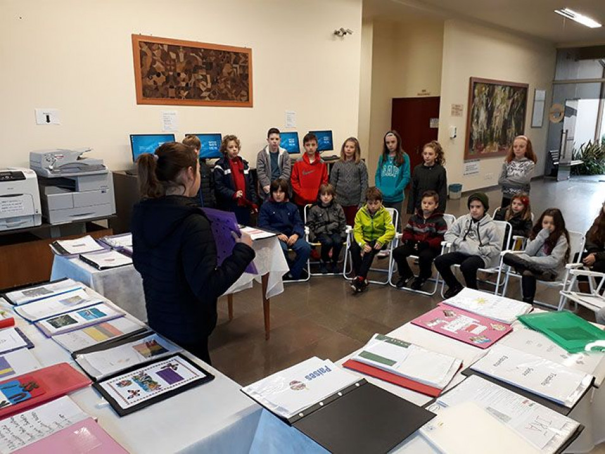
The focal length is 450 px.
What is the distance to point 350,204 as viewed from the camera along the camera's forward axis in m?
5.27

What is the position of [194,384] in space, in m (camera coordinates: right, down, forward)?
(-0.33, 0.48, 1.39)

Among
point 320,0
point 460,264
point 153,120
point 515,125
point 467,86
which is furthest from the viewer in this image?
point 515,125

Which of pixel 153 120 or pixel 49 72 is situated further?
pixel 153 120

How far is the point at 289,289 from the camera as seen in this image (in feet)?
14.1

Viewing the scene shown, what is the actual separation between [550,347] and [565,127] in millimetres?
12911

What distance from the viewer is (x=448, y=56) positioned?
27.6 feet

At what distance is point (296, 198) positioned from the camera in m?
5.33

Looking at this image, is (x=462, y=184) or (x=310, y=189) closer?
(x=310, y=189)

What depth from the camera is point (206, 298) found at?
161 cm

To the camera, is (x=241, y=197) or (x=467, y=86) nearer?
(x=241, y=197)

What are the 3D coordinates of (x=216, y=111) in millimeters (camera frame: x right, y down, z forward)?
(-1008, -1346, 5301)

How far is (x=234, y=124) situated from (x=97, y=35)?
1.74 metres

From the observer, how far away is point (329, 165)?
6285 millimetres

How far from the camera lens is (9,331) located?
1.73 m

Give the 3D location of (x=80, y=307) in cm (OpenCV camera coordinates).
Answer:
(-97, 35, 198)

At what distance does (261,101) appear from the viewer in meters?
5.74

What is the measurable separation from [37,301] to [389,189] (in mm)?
3768

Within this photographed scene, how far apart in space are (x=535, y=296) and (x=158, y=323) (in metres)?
3.54

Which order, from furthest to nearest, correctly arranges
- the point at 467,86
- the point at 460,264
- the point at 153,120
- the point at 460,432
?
1. the point at 467,86
2. the point at 153,120
3. the point at 460,264
4. the point at 460,432

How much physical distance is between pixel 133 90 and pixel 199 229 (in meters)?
3.60

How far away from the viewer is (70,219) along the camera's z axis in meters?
3.78

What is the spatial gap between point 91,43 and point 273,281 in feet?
9.71
